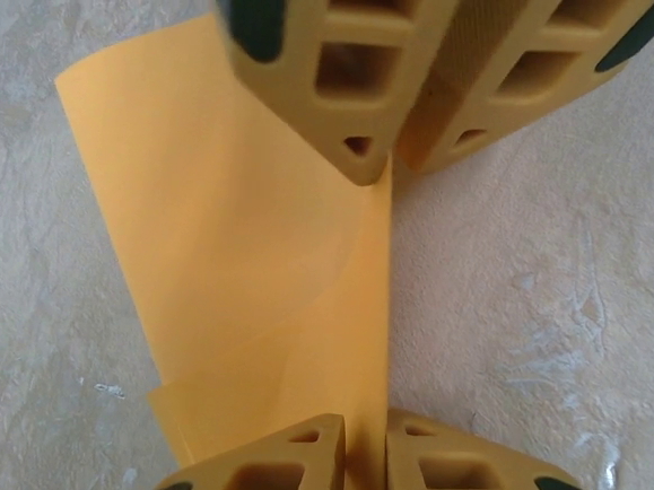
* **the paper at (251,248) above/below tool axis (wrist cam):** Up 2 centimeters.
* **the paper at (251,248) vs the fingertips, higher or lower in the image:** Higher.
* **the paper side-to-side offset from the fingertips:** Left 3 centimeters.
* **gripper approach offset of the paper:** 5 centimeters.
